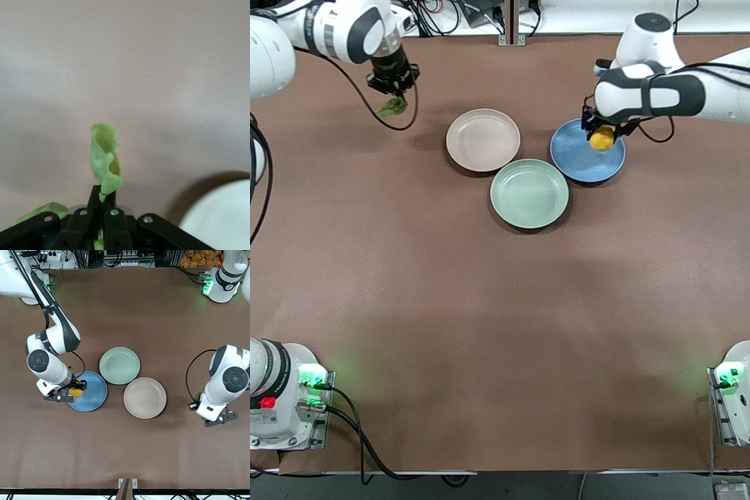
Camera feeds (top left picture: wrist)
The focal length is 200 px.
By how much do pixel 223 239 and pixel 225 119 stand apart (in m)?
0.16

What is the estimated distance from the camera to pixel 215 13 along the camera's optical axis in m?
0.25

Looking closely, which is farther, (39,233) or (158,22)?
(158,22)

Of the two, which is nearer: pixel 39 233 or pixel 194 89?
pixel 39 233

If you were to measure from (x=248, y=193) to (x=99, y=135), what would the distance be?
22.4 cm

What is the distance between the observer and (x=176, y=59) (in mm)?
257

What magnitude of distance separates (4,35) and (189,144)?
0.901 feet

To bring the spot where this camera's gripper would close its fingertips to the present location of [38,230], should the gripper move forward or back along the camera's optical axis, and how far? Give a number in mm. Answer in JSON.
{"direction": "back", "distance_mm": 62}

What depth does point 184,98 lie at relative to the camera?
0.26 m

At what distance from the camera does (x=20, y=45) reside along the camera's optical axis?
248mm

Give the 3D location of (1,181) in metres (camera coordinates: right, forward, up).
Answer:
(-0.169, 0.267, -0.078)

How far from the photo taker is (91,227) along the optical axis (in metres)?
0.11

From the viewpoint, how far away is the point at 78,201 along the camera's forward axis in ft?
0.90

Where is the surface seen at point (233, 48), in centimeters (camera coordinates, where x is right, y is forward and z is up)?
(13.6, 25.8, 9.6)

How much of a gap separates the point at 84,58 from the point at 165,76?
0.347ft

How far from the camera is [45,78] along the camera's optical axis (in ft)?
0.83

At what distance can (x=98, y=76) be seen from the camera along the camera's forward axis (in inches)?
10.07

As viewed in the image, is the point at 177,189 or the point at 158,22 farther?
the point at 177,189

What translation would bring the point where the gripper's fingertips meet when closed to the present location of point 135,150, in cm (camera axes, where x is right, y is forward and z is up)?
(3.0, 10.5, 3.1)

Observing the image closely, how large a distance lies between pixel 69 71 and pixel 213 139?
20.8 cm

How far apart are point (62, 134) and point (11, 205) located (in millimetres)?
125

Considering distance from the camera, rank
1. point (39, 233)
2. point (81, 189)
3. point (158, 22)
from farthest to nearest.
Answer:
1. point (81, 189)
2. point (158, 22)
3. point (39, 233)

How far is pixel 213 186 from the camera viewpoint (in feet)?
0.91

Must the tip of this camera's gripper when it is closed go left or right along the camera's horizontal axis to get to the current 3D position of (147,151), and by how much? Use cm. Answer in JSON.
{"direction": "right", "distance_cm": 4.7}

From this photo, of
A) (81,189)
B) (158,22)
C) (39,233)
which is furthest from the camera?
(81,189)

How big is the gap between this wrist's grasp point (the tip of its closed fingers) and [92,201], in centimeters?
3.1

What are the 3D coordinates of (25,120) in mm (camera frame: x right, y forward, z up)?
(-130, 259, 6)
